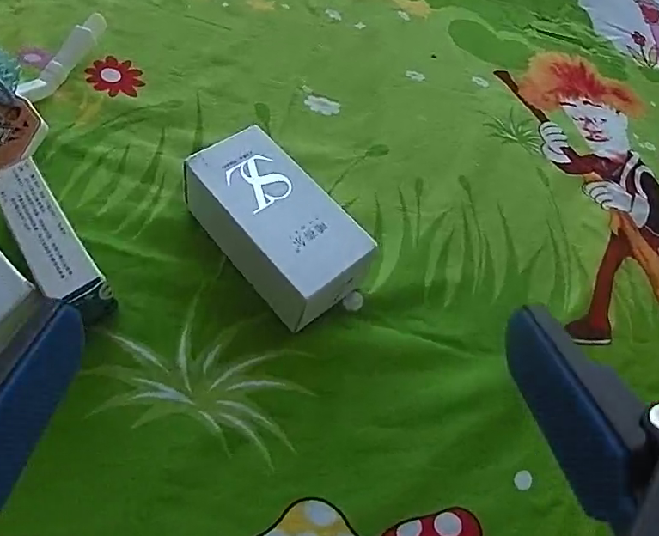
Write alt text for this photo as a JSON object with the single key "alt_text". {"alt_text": "A pale grey box with white lettering lies on a green cartoon-printed cloth, between two dark blue gripper fingers, with other small items at the left edge."}
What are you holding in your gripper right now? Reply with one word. Nothing
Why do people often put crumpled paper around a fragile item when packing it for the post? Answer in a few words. To cushion it from knocks
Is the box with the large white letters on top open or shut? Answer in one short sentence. The box is shut.
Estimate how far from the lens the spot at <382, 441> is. Approximately 22.3 cm
